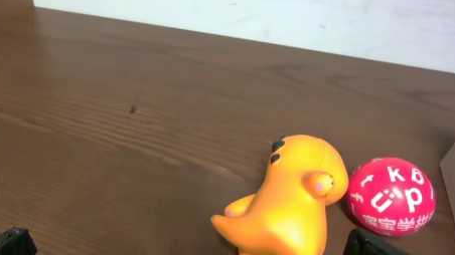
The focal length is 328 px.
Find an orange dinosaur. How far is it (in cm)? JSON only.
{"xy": [292, 215], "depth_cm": 21.4}
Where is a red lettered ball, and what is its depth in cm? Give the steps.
Pixel: (392, 196)
Opposite edges: (391, 158), (391, 235)
Apparent size = 235 − 158 = 77 px
Actual size ≈ 6.1 cm
Distance = focal length × actual size ÷ apparent size = 328 × 6.1 ÷ 77 = 26.0 cm
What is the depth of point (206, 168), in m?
0.335
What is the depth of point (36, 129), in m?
0.373
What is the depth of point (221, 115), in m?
0.409
